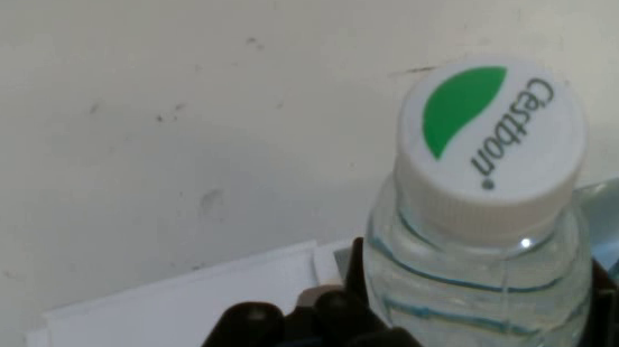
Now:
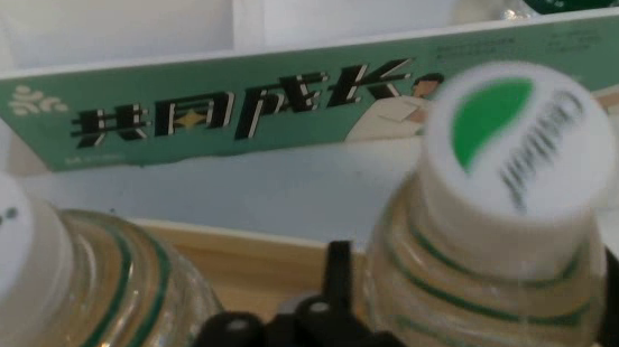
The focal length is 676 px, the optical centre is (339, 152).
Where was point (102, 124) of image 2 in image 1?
out of view
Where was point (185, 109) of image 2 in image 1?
out of view
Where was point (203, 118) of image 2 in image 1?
out of view
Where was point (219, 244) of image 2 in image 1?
out of view
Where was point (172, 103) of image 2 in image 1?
out of view
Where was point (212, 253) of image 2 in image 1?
out of view
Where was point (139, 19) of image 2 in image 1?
out of view
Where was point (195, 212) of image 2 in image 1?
out of view
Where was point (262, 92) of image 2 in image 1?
out of view
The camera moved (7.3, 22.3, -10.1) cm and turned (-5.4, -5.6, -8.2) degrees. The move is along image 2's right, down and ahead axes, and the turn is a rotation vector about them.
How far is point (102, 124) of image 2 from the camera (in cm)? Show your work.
Match in image 1: out of view, so can't triangulate
Depth by eye ≈ 29.8 cm
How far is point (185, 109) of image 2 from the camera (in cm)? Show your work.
Match in image 1: out of view, so can't triangulate
Depth by eye ≈ 29.2 cm
